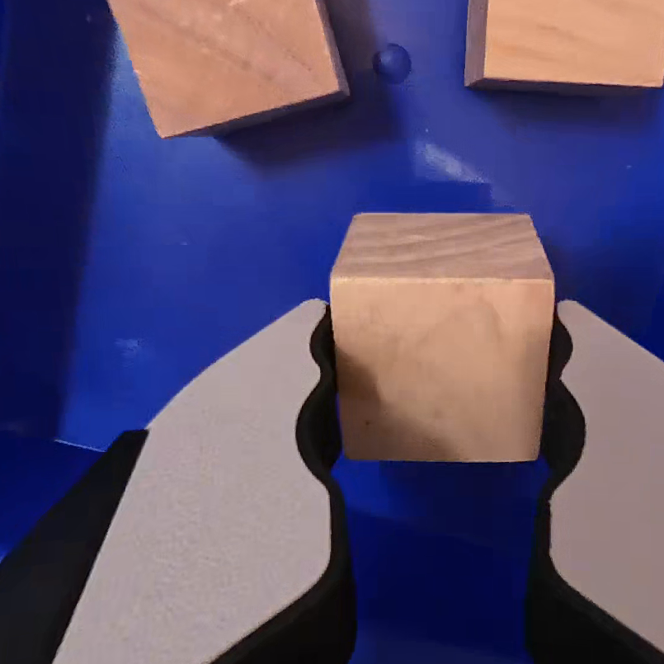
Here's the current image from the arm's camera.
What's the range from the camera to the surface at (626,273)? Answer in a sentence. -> Looking through the camera, the surface at (626,273) is about 182 millimeters away.
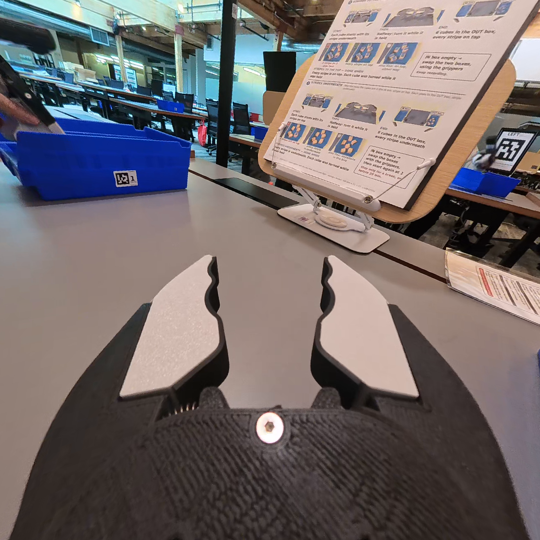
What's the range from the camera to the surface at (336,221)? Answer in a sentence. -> Looking through the camera, the surface at (336,221) is about 510 millimeters away.
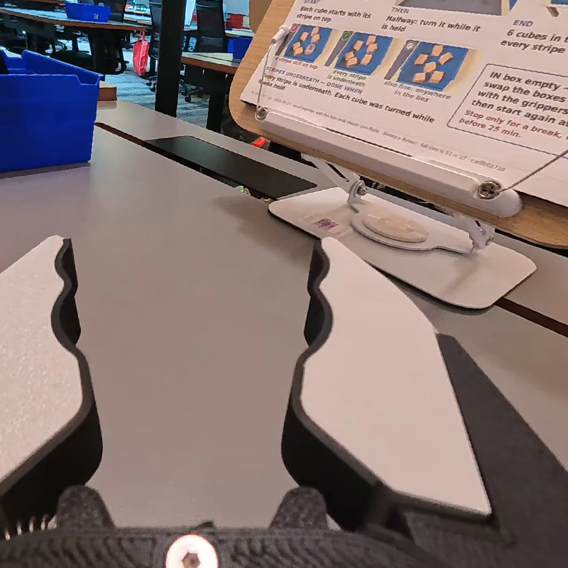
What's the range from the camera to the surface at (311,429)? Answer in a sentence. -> Looking through the camera, the surface at (311,429) is about 74 millimeters away.
